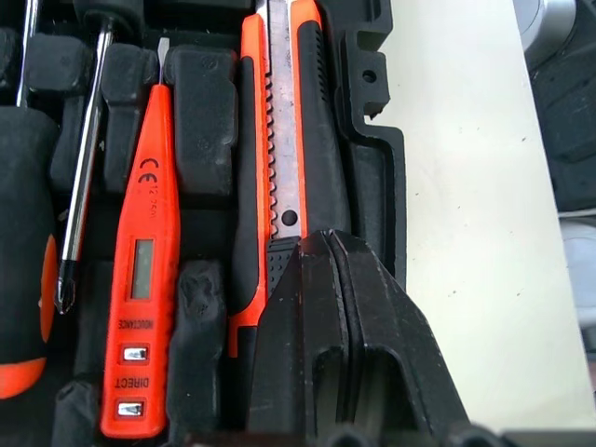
Question: How far into the scene is the surface at (345, 414), counting from the camera?
Answer: 6.4 cm.

Question: is there a slim orange tester screwdriver here
Answer yes or no.
Answer: Yes.

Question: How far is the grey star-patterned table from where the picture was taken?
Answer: I can't tell, because I don't see any grey star-patterned table.

Question: Find the black-orange utility knife. Give the pixel, then the depth in cm.
Answer: (285, 120), 12.3 cm

Question: Identify the one closer to the camera: the surface at (39, 111) or the surface at (514, 57).
Answer: The surface at (39, 111).

